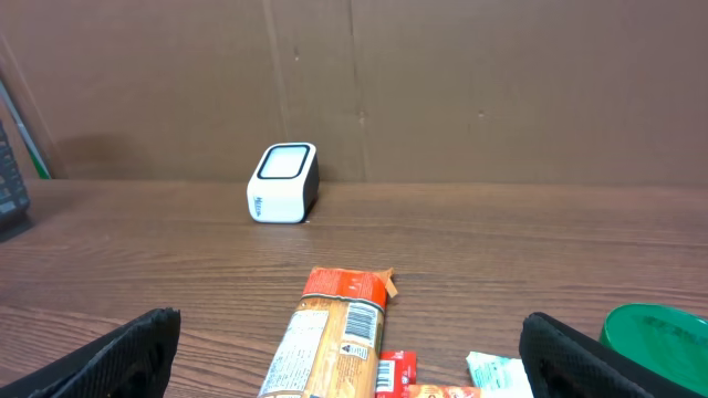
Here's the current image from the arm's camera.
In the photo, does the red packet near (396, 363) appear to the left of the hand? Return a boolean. false
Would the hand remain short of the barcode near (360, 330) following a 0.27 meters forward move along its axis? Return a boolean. false
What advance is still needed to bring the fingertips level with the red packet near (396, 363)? about 13.8 centimeters
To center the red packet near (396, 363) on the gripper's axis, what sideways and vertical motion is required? right: 3.6 centimeters, down: 17.3 centimeters
